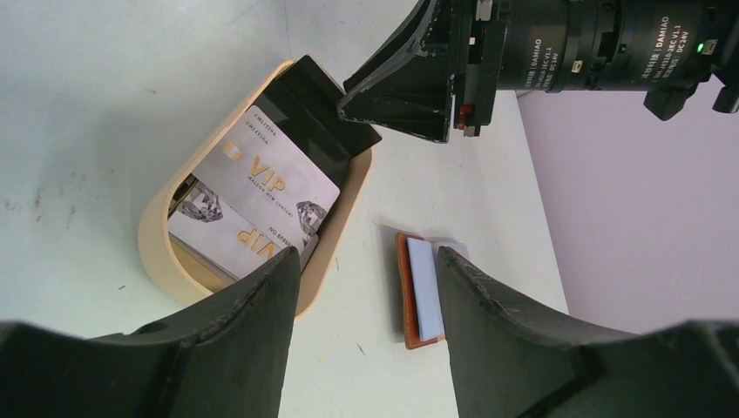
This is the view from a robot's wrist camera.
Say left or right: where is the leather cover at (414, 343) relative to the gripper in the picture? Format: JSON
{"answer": "right"}

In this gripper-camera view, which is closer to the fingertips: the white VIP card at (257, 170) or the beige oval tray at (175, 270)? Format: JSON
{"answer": "beige oval tray"}

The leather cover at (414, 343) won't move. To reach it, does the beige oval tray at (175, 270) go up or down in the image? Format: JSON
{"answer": "down"}

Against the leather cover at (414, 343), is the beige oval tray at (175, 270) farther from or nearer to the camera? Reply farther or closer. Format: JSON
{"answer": "closer"}

